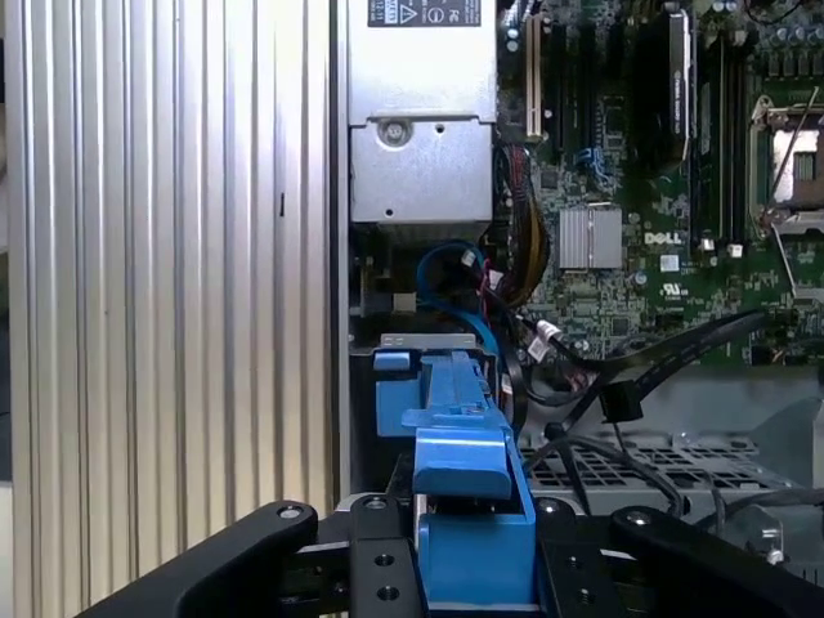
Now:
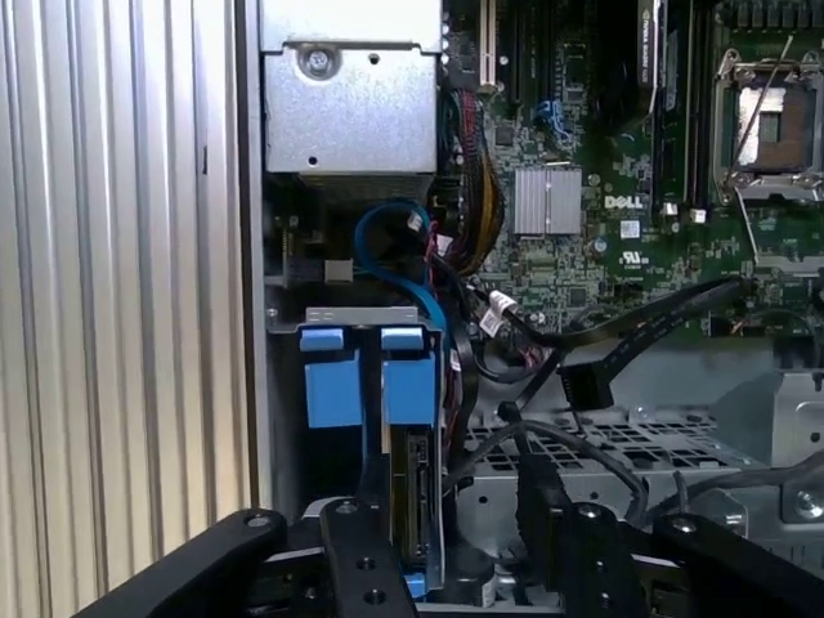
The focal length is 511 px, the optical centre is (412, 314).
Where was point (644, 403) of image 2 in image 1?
[687, 429]
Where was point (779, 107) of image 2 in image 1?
[813, 147]
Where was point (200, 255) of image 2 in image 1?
[276, 288]
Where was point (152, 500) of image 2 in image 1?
[228, 507]
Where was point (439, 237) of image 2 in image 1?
[491, 272]
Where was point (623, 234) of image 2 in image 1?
[663, 268]
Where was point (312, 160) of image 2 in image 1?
[388, 212]
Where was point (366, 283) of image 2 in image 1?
[427, 313]
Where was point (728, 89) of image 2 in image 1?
[761, 132]
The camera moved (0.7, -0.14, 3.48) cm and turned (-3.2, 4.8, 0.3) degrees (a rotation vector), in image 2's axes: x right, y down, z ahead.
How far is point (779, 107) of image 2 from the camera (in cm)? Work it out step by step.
Same point in image 1: (813, 147)
Lens distortion: small
Without the rotation = (813, 147) rotated by (3.2, -4.8, -0.3) degrees = (754, 124)
Disparity in x = 754 − 779 = -25 px
Pixels from centre = 754 − 412 = 342 px
Depth = (focal length × move right − pixels from centre × move ahead) / disparity = (511 × 0.7 − 342 × 3.48) / (-25) = (357.7 − 1190.16) / (-25) = -832.46 / (-25) = 33.3 cm
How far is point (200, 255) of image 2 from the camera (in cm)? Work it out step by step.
Same point in image 1: (276, 288)
Lens distortion: small
Without the rotation = (276, 288) rotated by (3.2, -4.8, -0.3) degrees = (228, 259)
Disparity in x = 228 − 200 = 28 px
Pixels from centre = 228 − 412 = -184 px
Depth = (focal length × move right − pixels from centre × move ahead) / disparity = (511 × 0.7 − (-184) × 3.48) / 28 = (357.7 − (-640.32)) / 28 = 998.02 / 28 = 35.6 cm
